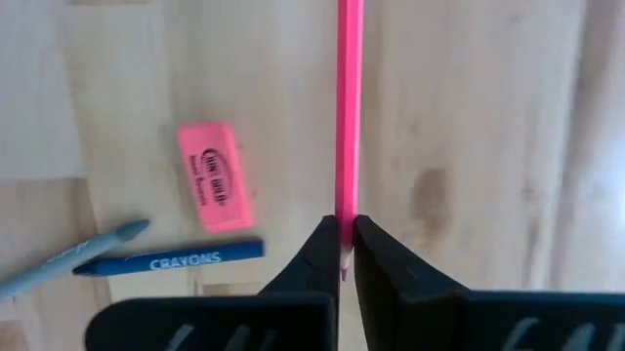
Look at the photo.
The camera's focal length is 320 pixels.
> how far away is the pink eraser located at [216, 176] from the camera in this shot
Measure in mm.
139 mm.
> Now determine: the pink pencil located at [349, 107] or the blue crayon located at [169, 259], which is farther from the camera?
The blue crayon.
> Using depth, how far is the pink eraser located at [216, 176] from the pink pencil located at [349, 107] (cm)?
7.2 cm.
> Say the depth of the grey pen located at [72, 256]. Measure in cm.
14.0 cm.
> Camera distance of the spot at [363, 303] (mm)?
83 mm.
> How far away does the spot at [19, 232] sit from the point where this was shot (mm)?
140 mm.
